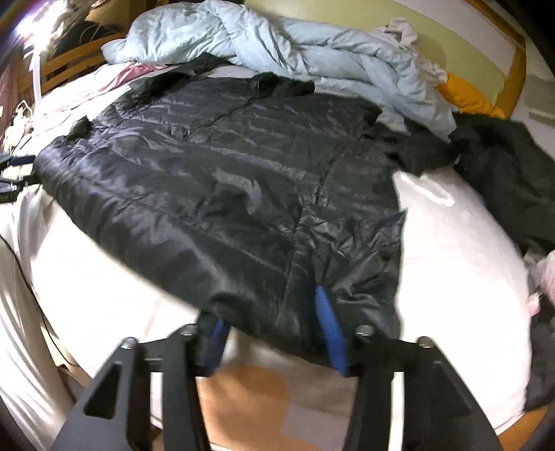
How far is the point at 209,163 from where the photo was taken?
218 mm

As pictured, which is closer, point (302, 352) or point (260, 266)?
point (302, 352)

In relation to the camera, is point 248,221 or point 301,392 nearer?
point 301,392

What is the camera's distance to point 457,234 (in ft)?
0.771

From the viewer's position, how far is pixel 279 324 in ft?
0.397

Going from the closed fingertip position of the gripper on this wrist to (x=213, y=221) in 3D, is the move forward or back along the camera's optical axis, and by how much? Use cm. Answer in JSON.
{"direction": "forward", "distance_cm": 3.8}

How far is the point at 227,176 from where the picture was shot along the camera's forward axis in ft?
0.685

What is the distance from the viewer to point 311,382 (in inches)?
4.53

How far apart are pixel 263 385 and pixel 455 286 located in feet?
0.762

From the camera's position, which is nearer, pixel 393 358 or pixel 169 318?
pixel 393 358

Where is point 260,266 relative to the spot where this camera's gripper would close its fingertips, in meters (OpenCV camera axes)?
(-0.013, -0.014, 0.019)

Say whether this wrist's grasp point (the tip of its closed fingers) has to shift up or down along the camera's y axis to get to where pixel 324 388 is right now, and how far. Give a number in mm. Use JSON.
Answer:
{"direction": "down", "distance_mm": 67}

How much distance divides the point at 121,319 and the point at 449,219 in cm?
41.8

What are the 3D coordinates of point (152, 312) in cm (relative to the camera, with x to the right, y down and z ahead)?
(-9.0, 5.7, 12.8)

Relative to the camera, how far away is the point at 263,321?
0.122m

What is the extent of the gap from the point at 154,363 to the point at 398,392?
170 mm

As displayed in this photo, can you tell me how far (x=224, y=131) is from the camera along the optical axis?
273mm

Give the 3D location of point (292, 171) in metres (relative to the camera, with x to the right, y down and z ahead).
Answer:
(0.017, -0.070, 0.230)

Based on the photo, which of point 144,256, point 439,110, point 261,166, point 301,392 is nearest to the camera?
point 301,392

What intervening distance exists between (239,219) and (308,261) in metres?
0.066

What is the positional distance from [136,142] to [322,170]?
0.256m

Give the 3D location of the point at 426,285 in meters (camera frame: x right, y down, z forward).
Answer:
(0.154, 0.053, 0.176)

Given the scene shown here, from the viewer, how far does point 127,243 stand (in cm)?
14.4

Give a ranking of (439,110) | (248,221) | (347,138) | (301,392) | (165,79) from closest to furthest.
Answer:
(301,392) → (248,221) → (347,138) → (165,79) → (439,110)

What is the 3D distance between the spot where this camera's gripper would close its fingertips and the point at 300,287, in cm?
1.9

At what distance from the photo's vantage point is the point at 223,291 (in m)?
0.128

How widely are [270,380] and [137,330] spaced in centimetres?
9.9
